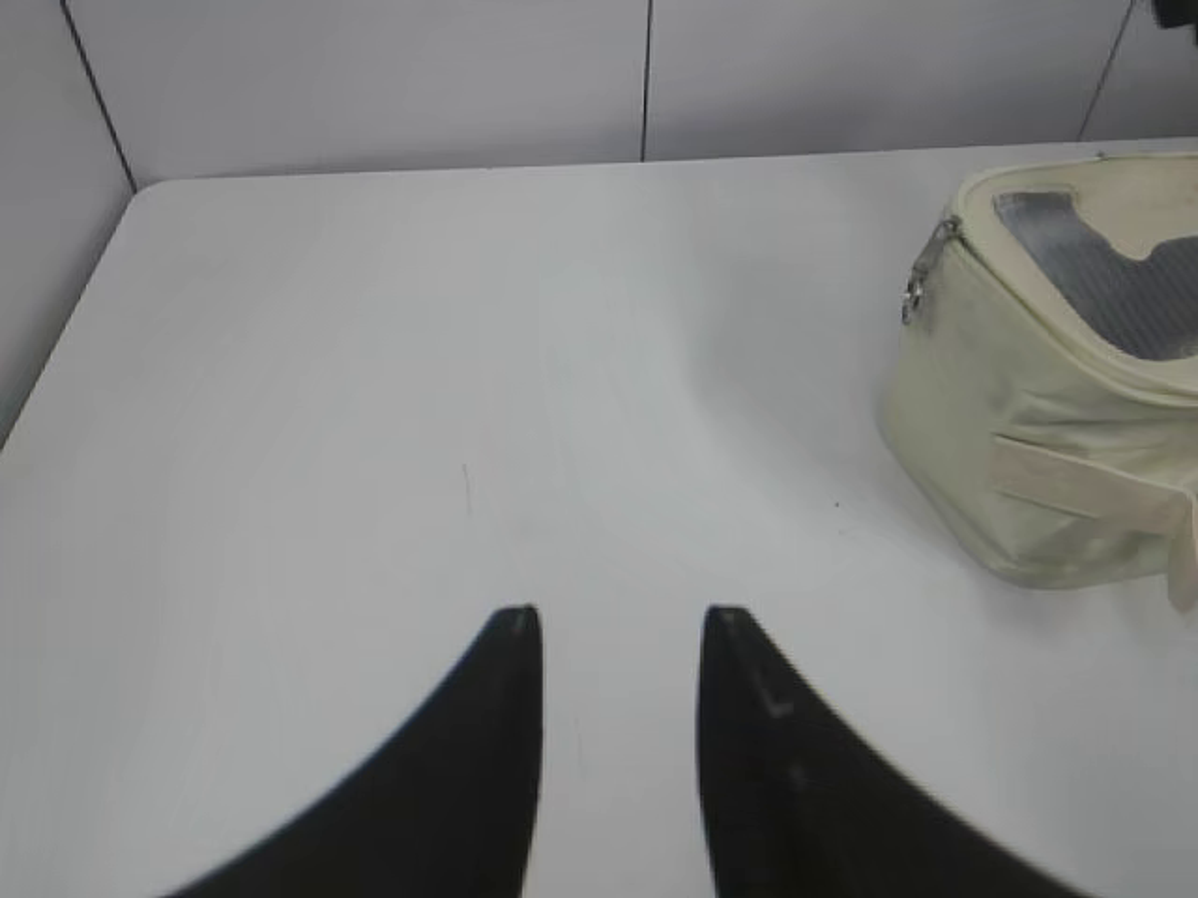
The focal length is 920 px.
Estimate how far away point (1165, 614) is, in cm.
42.6
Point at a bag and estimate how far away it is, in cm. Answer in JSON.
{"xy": [1037, 410], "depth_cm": 37.6}
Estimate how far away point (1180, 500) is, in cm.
38.2
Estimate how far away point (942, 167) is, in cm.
72.4
